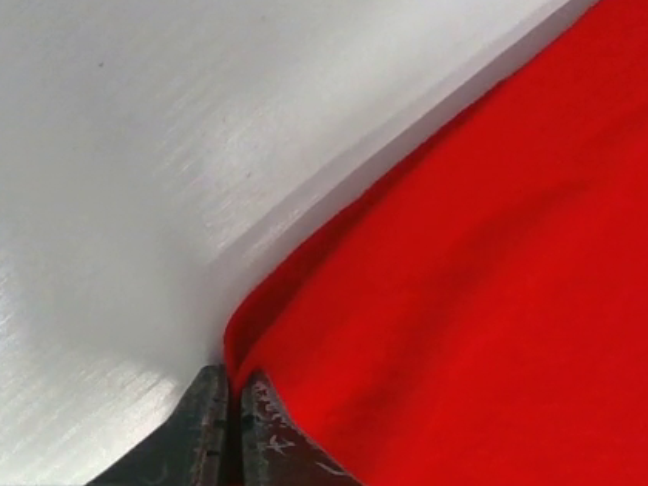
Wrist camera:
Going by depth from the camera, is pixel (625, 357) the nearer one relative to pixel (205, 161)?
No.
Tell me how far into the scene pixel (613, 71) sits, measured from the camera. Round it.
15 cm.
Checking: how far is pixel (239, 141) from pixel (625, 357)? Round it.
Just about 11 cm.
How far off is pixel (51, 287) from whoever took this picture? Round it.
It's about 13 cm away.
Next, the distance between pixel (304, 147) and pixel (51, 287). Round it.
6 cm or so.
